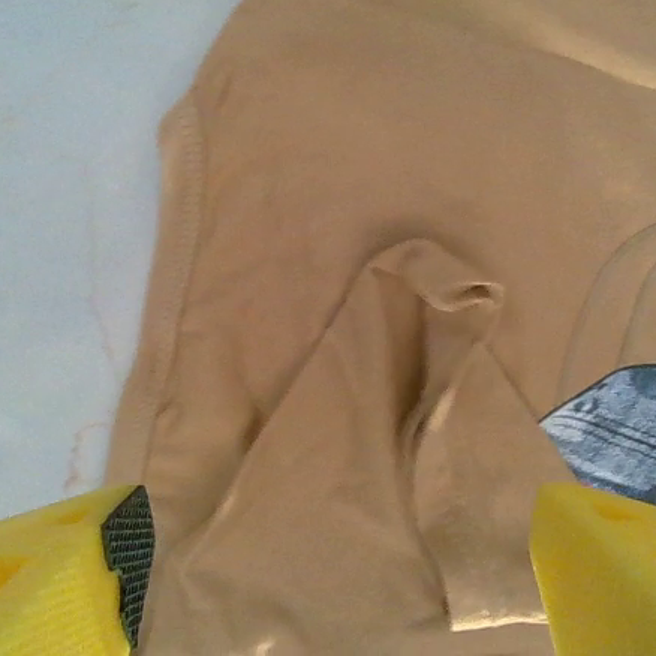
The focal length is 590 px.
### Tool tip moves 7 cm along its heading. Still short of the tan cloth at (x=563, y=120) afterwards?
yep

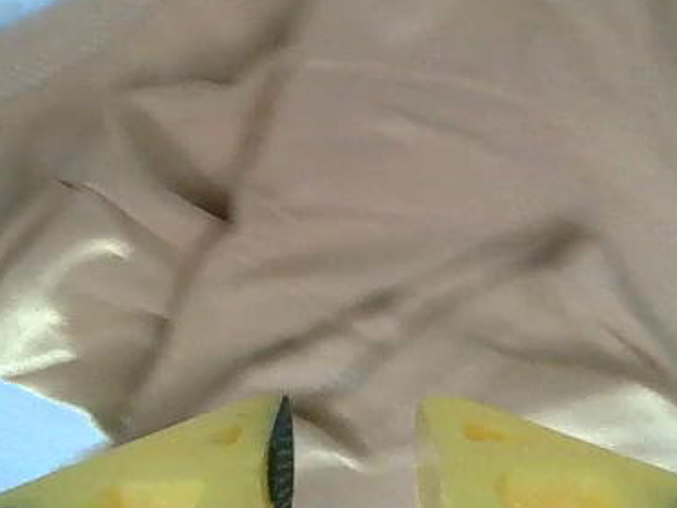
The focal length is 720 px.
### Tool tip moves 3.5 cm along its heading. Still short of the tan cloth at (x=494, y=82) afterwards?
yep

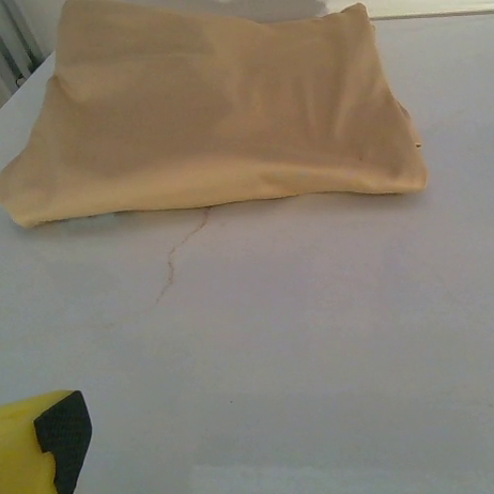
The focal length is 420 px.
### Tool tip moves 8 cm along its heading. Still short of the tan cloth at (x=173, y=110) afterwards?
yep

